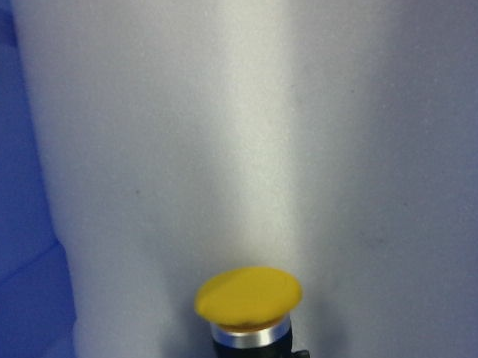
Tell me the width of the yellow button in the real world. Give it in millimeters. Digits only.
39
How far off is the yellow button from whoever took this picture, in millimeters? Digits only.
166
